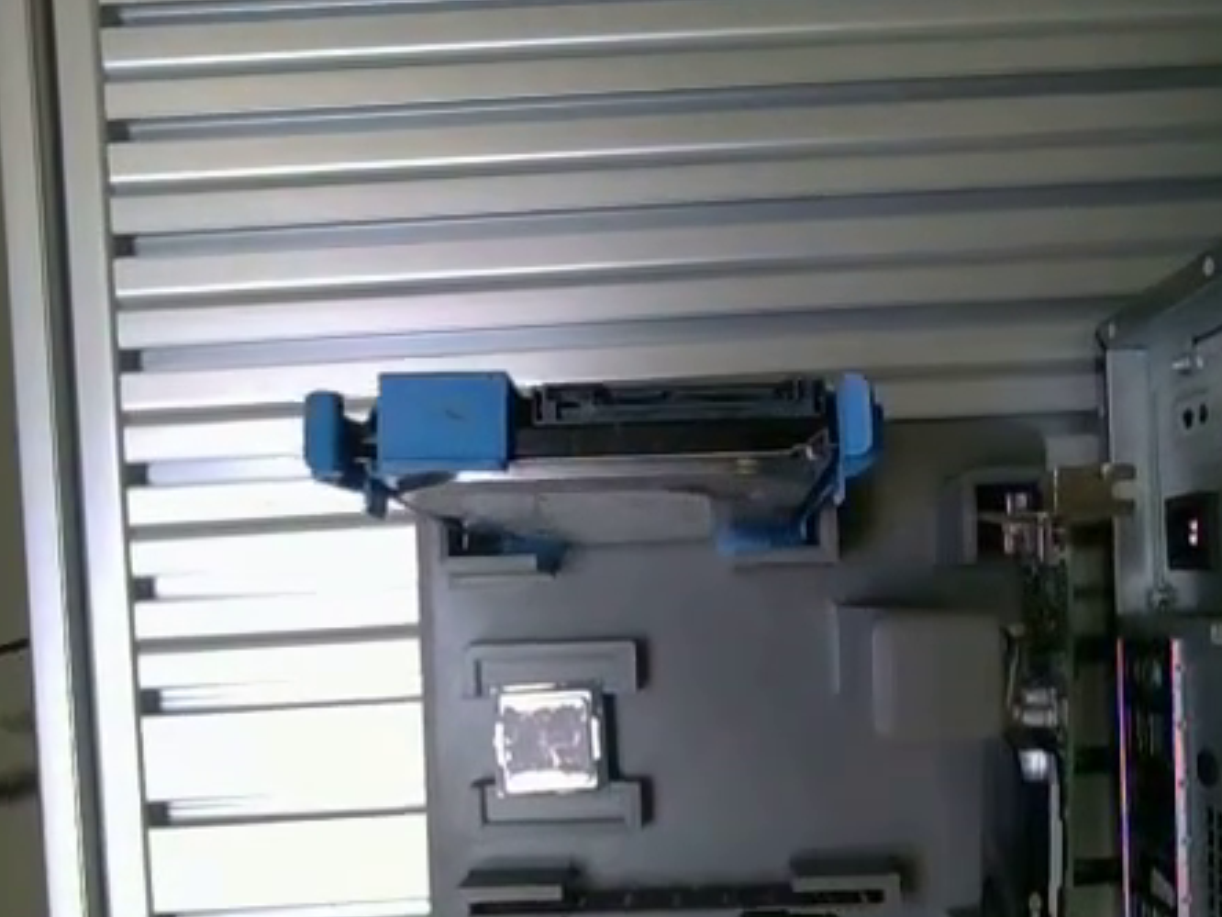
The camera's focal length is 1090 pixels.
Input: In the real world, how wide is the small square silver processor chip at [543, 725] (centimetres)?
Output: 3.5 cm
